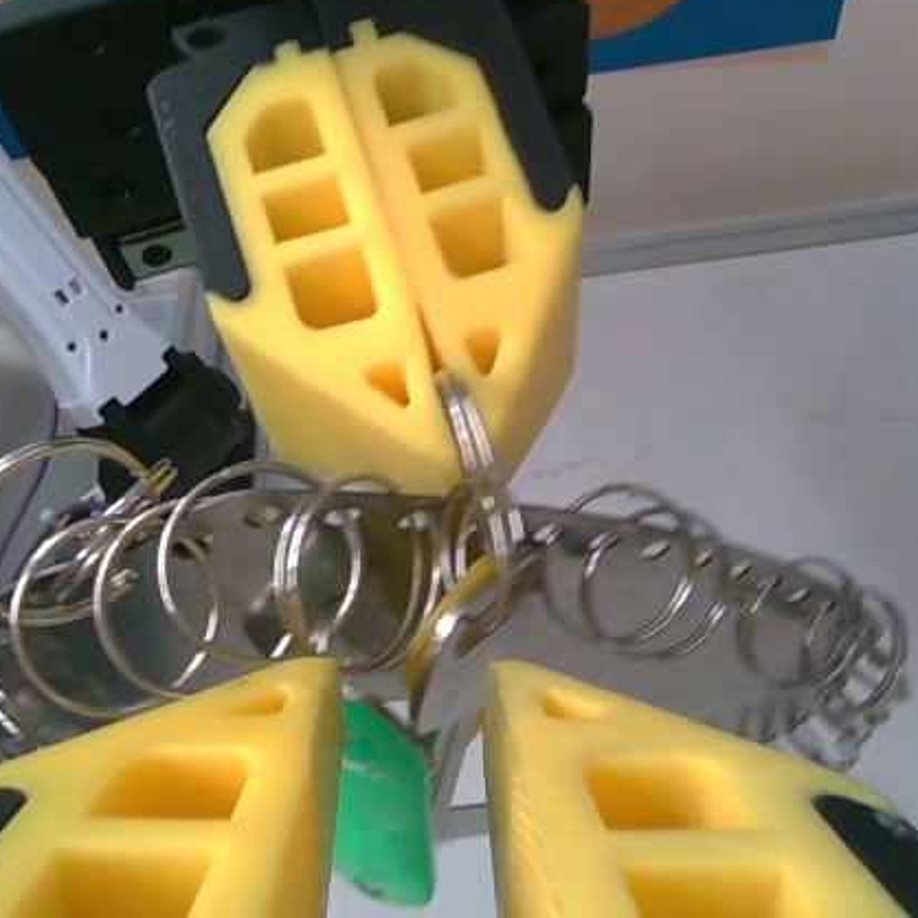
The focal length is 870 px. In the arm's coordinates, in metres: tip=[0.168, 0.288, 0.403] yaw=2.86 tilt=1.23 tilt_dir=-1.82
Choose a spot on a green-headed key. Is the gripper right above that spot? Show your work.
Green-headed key: pixel (389, 809)
Spot straight below the gripper: (426, 754)
Offset right in the image ≈ -0.006 m
Offset up in the image ≈ -0.002 m
Image right, in the arm's axes = (cos(yaw), sin(yaw)) = (cos(2.86), sin(2.86)) = (-0.961, 0.278)
Image up, in the arm's axes = (-sin(yaw), cos(yaw)) = (-0.278, -0.961)
Move = offset right · image right + offset up · image up = -0.006 · (-0.961, 0.278) + (-0.002) · (-0.278, -0.961) = (0.006, 0.000) m
New position = tip + move = (0.168, 0.288) + (0.006, 0.000) = (0.174, 0.288) m
Length of the move = √(0.006² + 0.000²) = 0.006 m
Lined up (within 0.02 m)? 0.006 < 0.02, so yes
